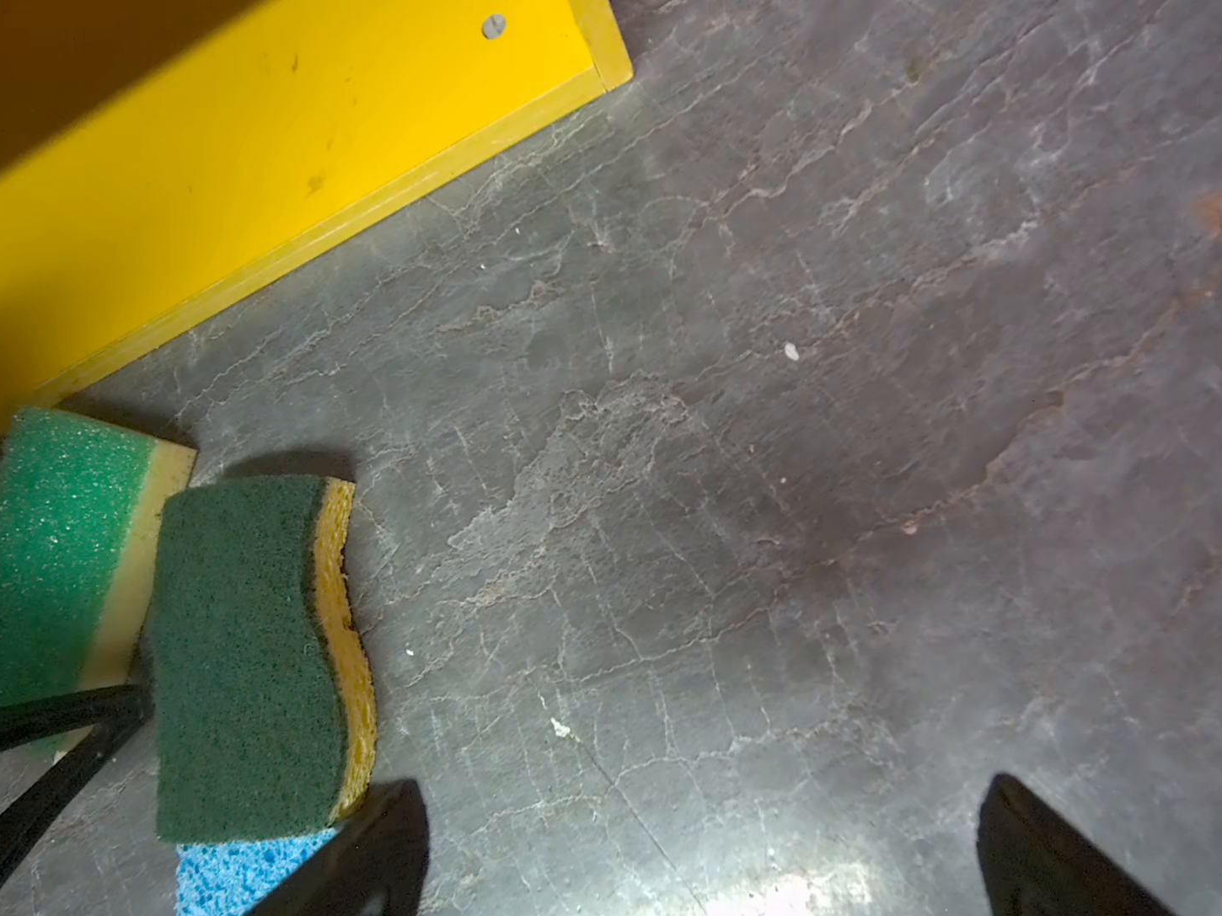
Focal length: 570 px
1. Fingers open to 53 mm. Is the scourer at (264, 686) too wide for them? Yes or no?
Yes.
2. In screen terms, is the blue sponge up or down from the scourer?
Down.
